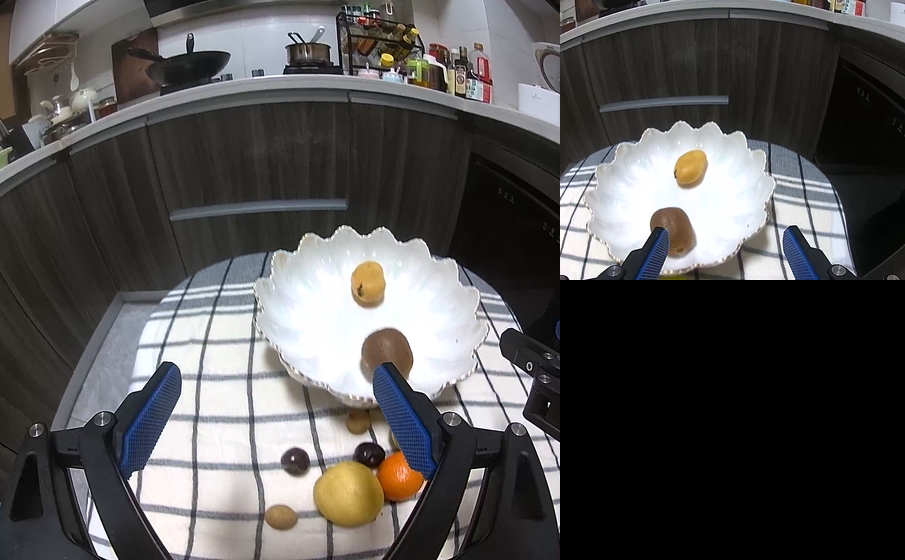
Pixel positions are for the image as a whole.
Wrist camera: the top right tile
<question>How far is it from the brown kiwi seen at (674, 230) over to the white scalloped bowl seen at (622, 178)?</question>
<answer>The distance is about 16.3 centimeters.</answer>
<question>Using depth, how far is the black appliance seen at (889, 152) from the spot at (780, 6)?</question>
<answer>About 55.1 centimeters apart.</answer>
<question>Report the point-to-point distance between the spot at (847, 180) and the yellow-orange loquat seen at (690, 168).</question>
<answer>I'd say 55.5 centimeters.</answer>
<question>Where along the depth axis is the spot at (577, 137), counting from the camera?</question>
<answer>Estimated at 86.7 centimeters.</answer>
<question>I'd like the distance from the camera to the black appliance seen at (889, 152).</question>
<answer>Maybe 40.3 centimeters.</answer>
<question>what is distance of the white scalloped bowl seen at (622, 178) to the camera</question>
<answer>That's 32.2 centimeters.</answer>
